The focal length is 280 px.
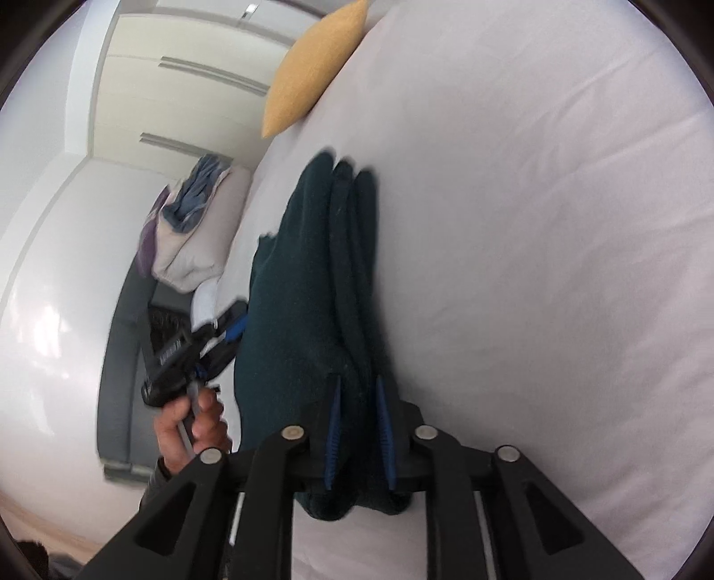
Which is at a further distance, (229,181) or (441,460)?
(229,181)

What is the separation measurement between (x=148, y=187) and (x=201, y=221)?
1.563 meters

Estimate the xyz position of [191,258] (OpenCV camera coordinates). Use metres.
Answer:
(-0.822, -0.247, 1.153)

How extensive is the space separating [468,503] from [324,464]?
0.129 feet

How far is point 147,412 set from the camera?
1.153 m

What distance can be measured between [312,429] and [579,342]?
0.289 ft

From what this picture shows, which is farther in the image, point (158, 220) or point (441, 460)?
point (158, 220)

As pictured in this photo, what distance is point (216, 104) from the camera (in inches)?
59.89

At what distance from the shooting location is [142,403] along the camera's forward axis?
1157 millimetres

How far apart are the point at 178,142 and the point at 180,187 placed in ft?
4.062

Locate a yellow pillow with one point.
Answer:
[308, 72]

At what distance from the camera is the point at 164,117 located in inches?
57.09

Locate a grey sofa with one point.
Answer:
(121, 357)

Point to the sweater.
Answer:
[313,290]

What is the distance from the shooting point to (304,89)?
0.452 m

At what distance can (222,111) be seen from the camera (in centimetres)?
159.2

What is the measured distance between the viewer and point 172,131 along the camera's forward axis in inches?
62.88

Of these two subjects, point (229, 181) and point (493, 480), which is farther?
point (229, 181)

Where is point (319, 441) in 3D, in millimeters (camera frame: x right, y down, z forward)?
(-12, 39, 74)

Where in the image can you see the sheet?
(536,223)

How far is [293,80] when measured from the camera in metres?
0.430
